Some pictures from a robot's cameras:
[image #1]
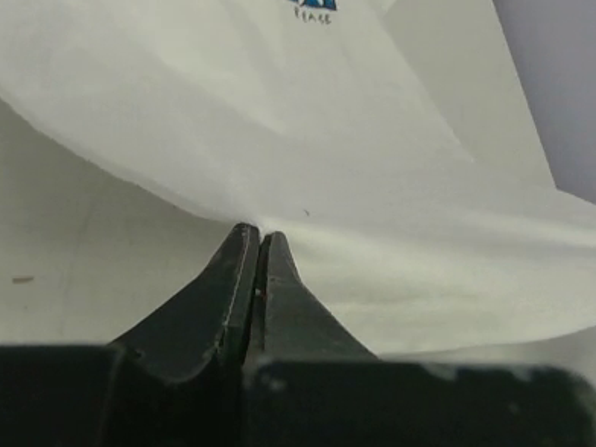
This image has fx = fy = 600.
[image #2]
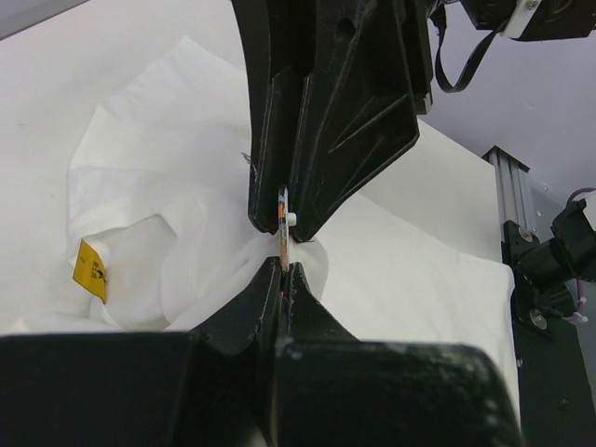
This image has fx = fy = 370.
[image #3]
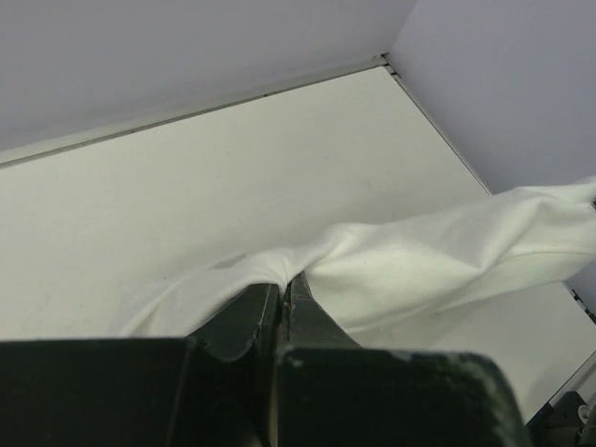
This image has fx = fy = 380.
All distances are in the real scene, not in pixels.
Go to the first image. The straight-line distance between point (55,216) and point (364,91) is 31 centimetres.
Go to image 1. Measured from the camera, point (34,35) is 36 centimetres away.
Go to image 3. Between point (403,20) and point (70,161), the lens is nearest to point (70,161).
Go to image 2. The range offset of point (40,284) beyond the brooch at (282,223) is 14 centimetres.
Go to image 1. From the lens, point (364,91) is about 56 centimetres away.
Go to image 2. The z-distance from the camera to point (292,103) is 16 centimetres.
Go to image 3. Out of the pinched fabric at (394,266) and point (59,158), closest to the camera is the pinched fabric at (394,266).
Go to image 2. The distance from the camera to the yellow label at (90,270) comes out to 29 centimetres.
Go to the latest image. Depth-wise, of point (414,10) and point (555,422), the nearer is point (555,422).
